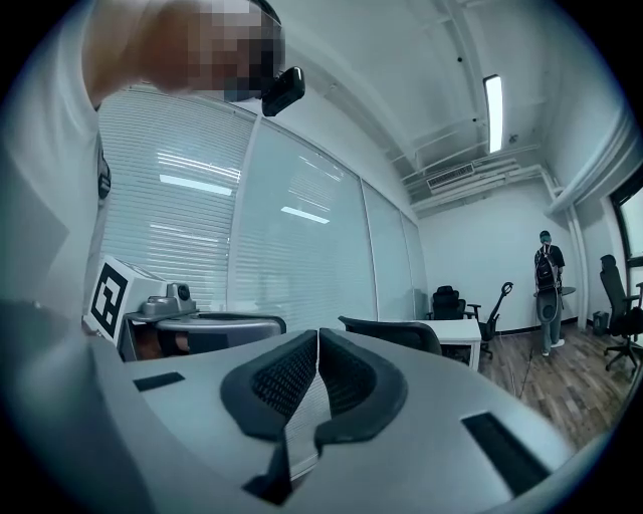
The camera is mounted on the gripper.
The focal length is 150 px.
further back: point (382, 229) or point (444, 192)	point (444, 192)
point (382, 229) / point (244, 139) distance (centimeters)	148
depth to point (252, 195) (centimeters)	72
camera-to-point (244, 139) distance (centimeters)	72
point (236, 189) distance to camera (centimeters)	66
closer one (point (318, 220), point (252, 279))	point (252, 279)
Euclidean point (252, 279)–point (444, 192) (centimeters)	343
